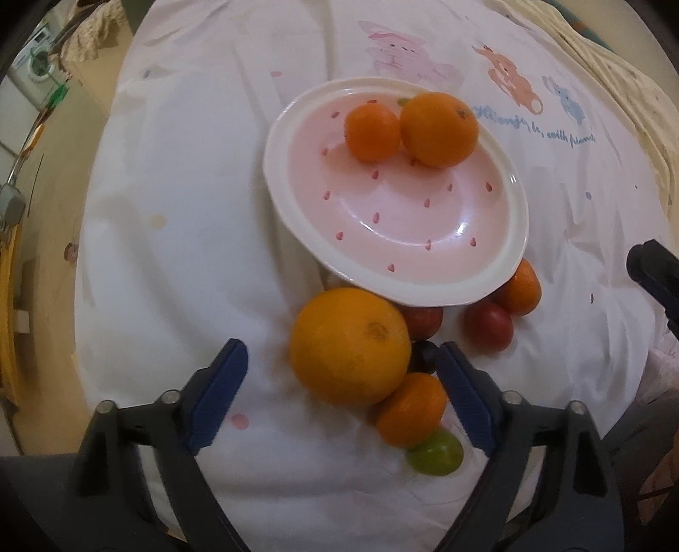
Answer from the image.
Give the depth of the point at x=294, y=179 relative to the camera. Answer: 16 centimetres
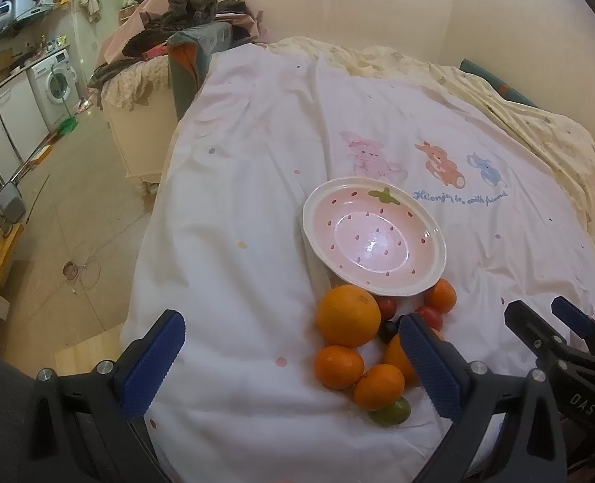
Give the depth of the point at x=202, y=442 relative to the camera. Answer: 15 centimetres
